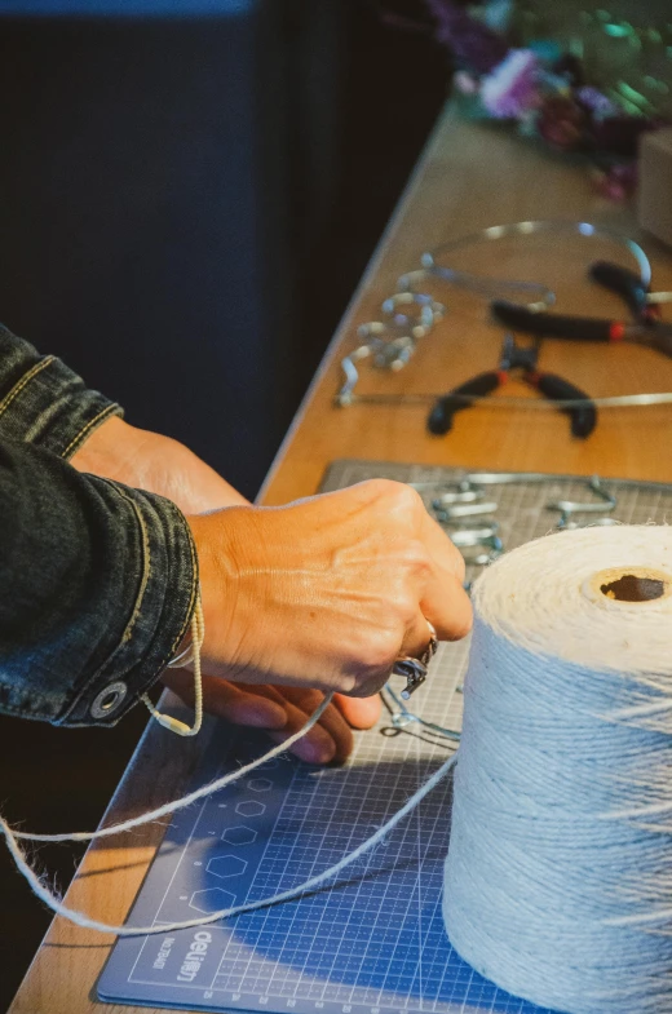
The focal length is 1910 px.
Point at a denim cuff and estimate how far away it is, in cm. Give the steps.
Pixel: (145, 611)
Opposite edges: (109, 725), (173, 505)
Size in the image = √((173 - 109)² + (725 - 505)²) = 229 px
Physical size ≈ 9.8 cm
Distance from the camera = focal length · physical size / size in the image = 1910 · 9.8 / 229 = 81.7 cm
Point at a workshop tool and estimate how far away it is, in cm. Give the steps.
Pixel: (530, 377)
Opposite edges: (437, 401), (586, 394)
Size in the image = √((586 - 437)² + (401 - 394)²) = 149 px
Physical size ≈ 9.7 cm
Distance from the camera = focal length · physical size / size in the image = 1910 · 9.7 / 149 = 124.3 cm
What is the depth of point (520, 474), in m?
1.14
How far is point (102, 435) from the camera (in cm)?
104.1
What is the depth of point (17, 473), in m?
0.79
